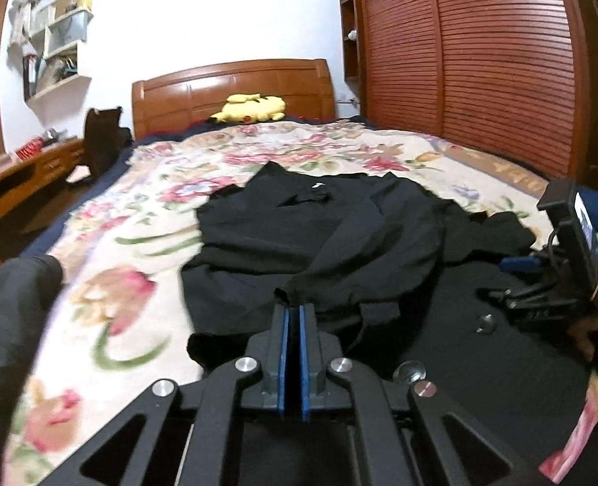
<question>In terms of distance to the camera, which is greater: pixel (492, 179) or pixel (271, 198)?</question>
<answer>Pixel (492, 179)</answer>
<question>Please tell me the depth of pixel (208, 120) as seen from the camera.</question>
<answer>1.42 m</answer>
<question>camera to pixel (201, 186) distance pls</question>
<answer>0.68 m</answer>
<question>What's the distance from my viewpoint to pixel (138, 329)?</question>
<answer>0.25 m</answer>
